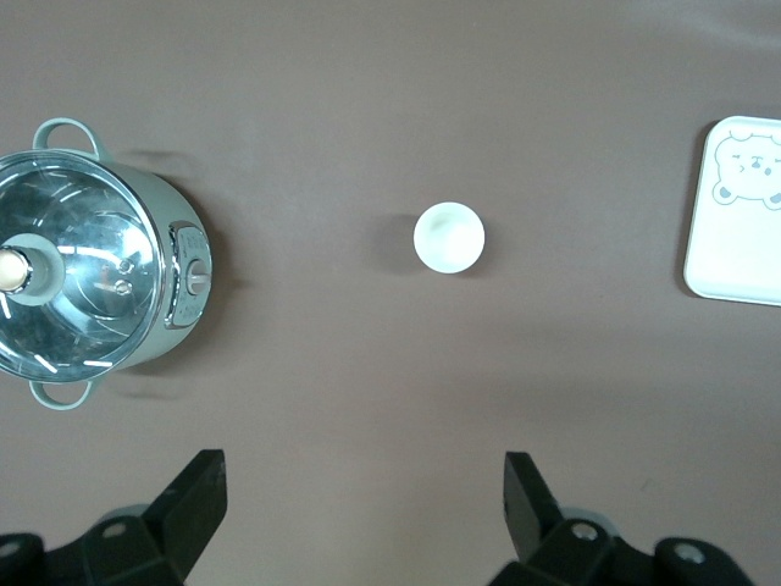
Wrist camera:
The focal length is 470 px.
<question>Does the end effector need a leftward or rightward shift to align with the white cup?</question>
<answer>right</answer>
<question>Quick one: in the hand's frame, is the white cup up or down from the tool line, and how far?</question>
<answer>up 10.5 centimeters</answer>
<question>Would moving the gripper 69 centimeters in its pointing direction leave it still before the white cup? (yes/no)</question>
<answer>no</answer>
